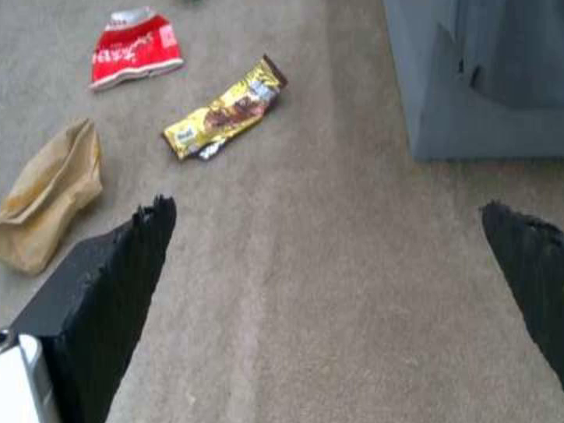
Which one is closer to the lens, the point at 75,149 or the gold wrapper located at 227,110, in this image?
point at 75,149
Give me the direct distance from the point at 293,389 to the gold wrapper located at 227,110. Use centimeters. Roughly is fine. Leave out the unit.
36
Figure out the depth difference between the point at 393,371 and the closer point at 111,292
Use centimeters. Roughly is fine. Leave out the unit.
32
